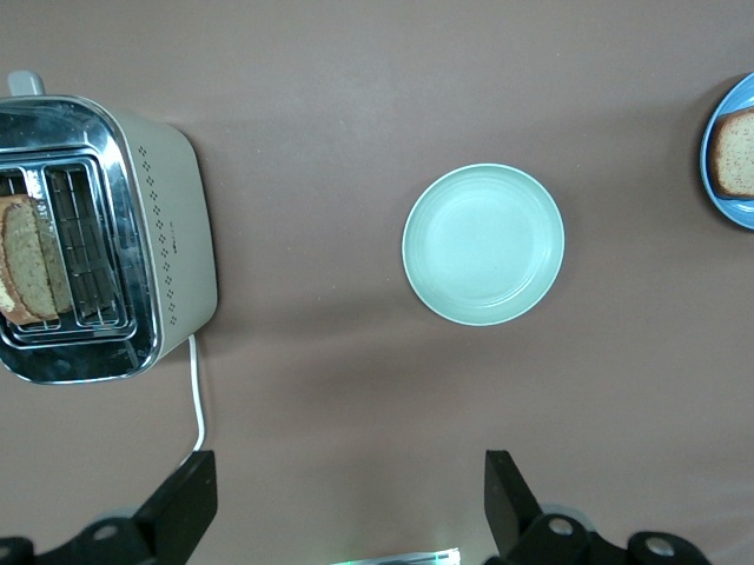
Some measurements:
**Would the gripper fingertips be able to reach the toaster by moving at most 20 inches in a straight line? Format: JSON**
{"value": true}

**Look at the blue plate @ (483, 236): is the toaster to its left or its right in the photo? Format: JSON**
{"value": "left"}

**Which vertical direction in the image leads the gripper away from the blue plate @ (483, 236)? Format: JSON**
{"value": "down"}

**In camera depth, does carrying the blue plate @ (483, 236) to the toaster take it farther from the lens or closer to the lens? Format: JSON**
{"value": "closer"}

